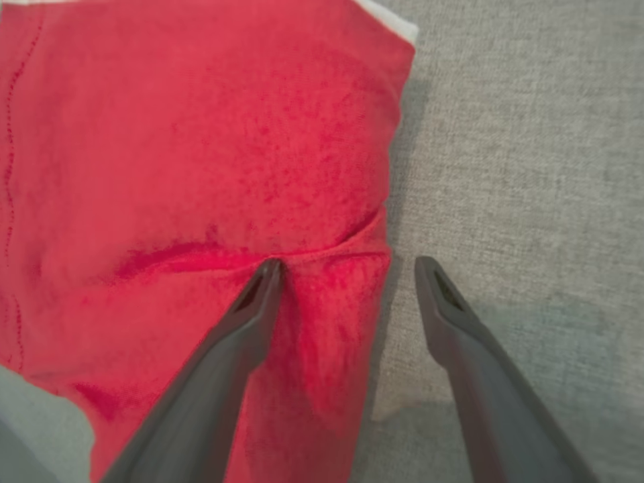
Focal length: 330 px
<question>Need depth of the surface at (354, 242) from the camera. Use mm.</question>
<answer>101 millimetres</answer>
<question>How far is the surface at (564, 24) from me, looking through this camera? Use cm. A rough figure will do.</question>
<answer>10 centimetres</answer>
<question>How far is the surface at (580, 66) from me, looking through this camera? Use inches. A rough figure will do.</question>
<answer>4 inches</answer>
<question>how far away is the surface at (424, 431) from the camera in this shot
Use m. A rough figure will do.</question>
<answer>0.10 metres</answer>
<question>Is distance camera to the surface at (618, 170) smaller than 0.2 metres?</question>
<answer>Yes</answer>
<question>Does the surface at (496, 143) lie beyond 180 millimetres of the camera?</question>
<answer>No</answer>
